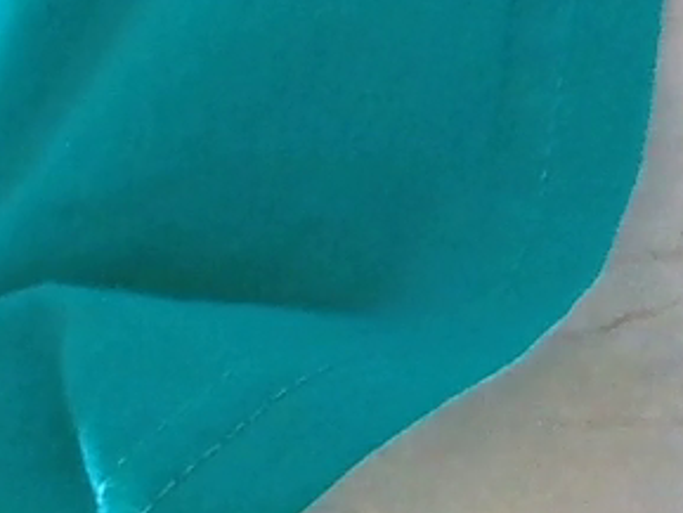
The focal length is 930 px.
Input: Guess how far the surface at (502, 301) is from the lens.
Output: Approximately 0.120m
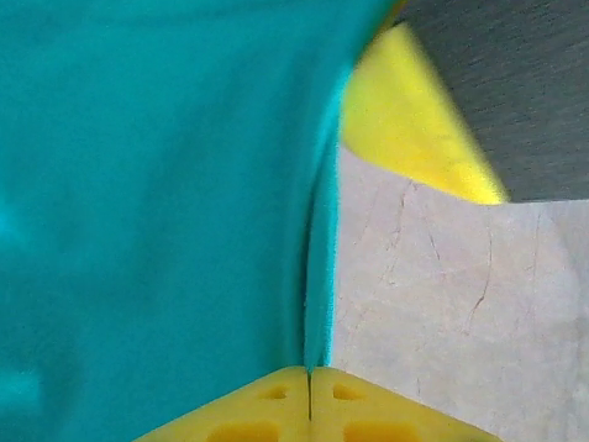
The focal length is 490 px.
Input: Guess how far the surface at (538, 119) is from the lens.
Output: Approximately 0.067m
